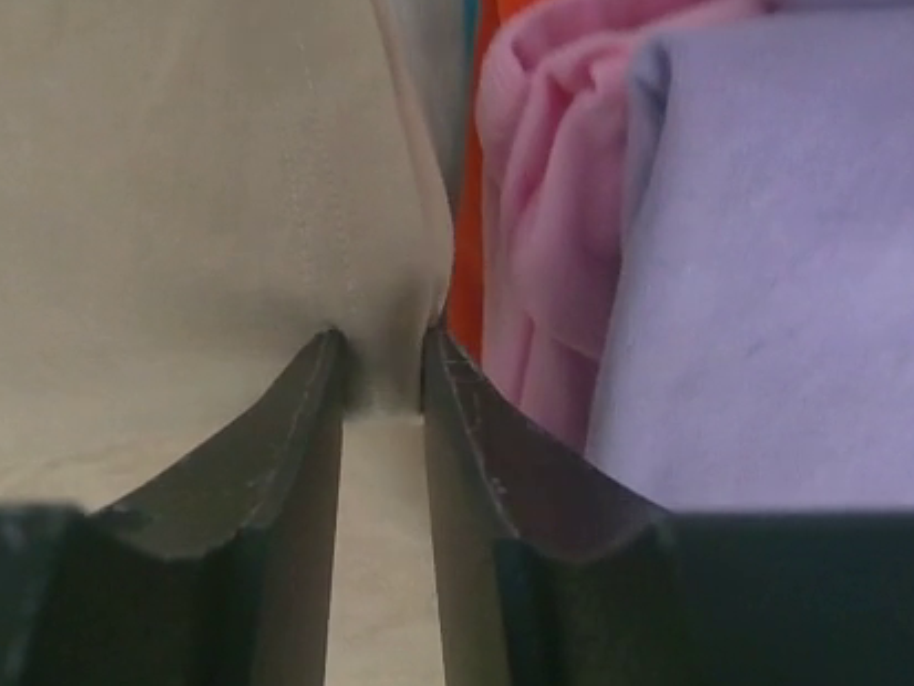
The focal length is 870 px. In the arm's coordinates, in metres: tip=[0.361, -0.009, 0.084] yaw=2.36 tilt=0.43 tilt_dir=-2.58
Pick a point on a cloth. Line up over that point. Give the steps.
Cloth: at (549, 107)
Spot straight below the gripper: (359, 228)
Offset right in the picture ≈ 0.028 m
Offset up in the picture ≈ 0.041 m
Picture right, in the arm's axes = (cos(yaw), sin(yaw)) = (cos(2.36), sin(2.36)) = (-0.710, 0.704)
Picture up, in the arm's axes = (-sin(yaw), cos(yaw)) = (-0.704, -0.710)
Move = offset right × picture right + offset up × picture up = 0.028 × (-0.710, 0.704) + 0.041 × (-0.704, -0.710) = (-0.049, -0.009) m
Goal = tip + move = (0.361, -0.009) + (-0.049, -0.009) = (0.312, -0.018) m
Distance to move = √((-0.049)² + (-0.009)²) = 0.050 m
Lined up before the move (within 0.02 m)? 0.050 ≥ 0.02, so no
